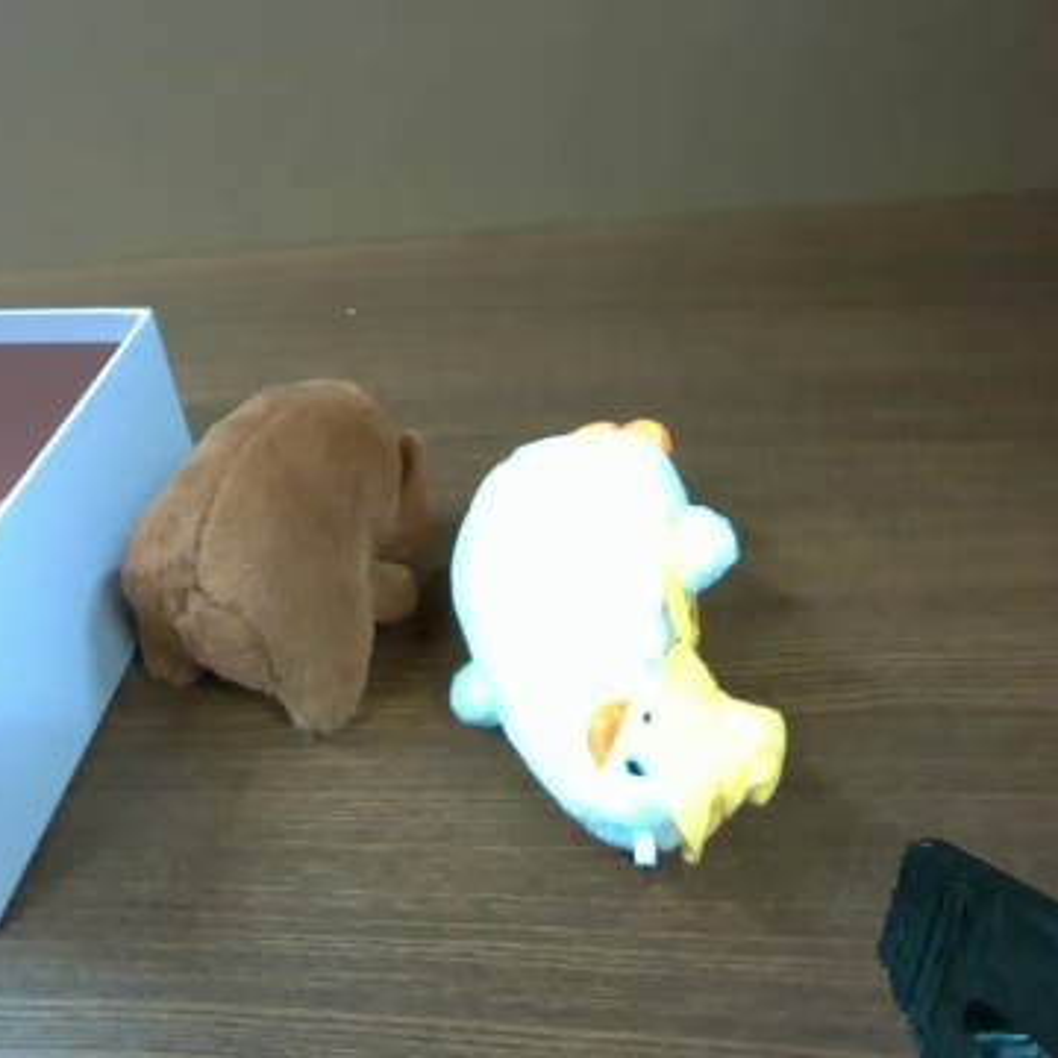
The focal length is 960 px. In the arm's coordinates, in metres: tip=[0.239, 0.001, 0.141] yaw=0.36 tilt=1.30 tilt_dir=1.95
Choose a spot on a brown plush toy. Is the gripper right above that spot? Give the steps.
Brown plush toy: pixel (283, 530)
Going straight down, the gripper lands: below the image
Gap right in the image ≈ -0.052 m
Gap up in the image ≈ 0.160 m
Image right, in the arm's axes = (cos(yaw), sin(yaw)) = (cos(0.36), sin(0.36)) = (0.936, 0.352)
Image up, in the arm's axes = (-sin(yaw), cos(yaw)) = (-0.352, 0.936)
Move = gap right × image right + gap up × image up = -0.052 × (0.936, 0.352) + 0.160 × (-0.352, 0.936) = (-0.105, 0.131) m
Goal = tip + move = (0.239, 0.001) + (-0.105, 0.131) = (0.134, 0.132) m
Length of the move = √((-0.105)² + 0.131²) = 0.168 m
Lined up (within 0.02 m)? 0.168 ≥ 0.02, so no
